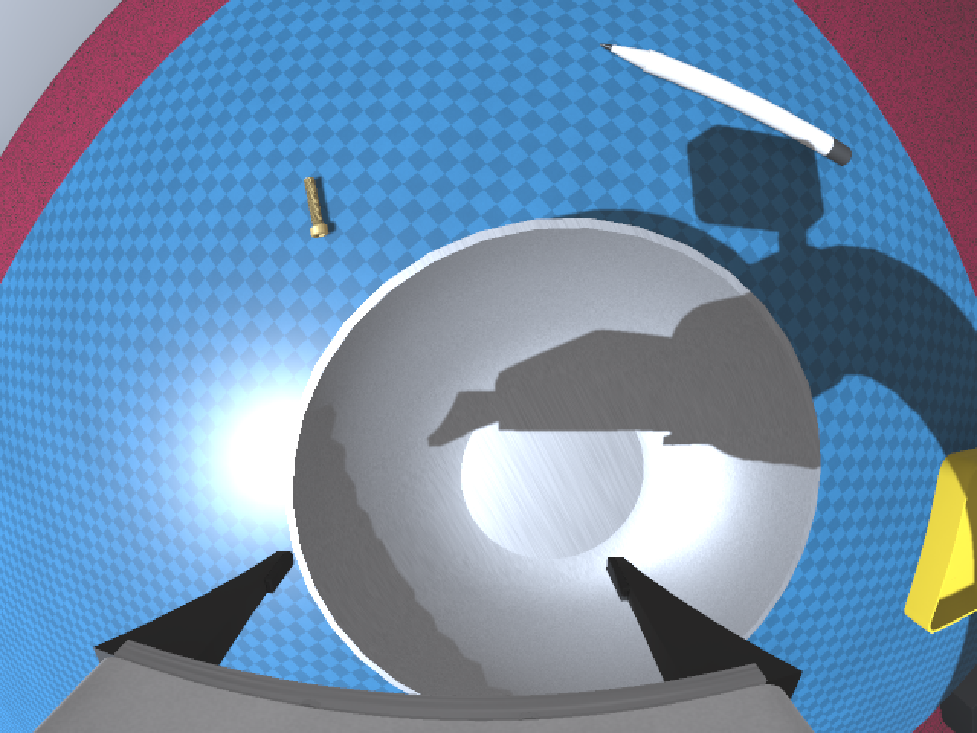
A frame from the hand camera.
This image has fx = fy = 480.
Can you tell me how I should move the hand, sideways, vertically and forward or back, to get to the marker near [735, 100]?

126 mm to the right, 172 mm up and 70 mm forward

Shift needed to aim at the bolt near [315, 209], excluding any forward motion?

61 mm to the left and 115 mm up

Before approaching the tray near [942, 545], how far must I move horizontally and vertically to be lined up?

291 mm to the right and 60 mm down

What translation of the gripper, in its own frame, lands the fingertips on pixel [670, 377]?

86 mm to the right, 45 mm up and 63 mm forward

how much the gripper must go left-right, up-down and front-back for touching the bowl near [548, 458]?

38 mm to the right, 10 mm up and 71 mm forward

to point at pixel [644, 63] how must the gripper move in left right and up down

83 mm to the right and 185 mm up

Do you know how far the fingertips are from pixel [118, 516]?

218 mm

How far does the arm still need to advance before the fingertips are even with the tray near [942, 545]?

48 mm

